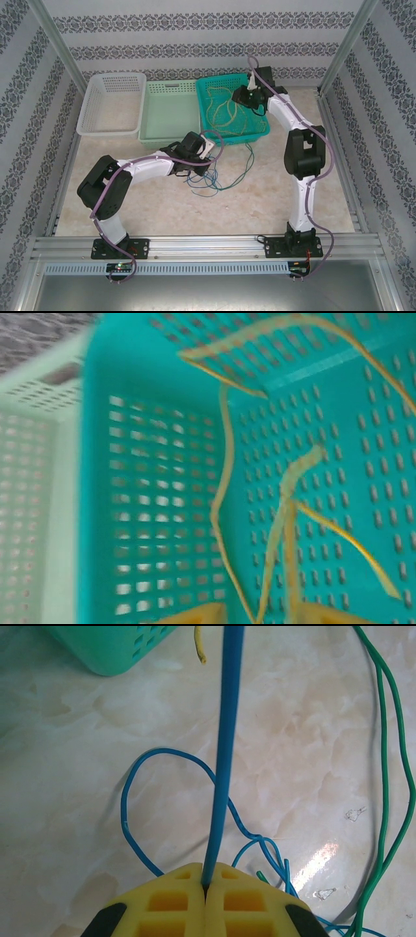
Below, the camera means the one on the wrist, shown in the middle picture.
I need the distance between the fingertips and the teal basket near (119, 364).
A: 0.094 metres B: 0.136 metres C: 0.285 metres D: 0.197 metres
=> D
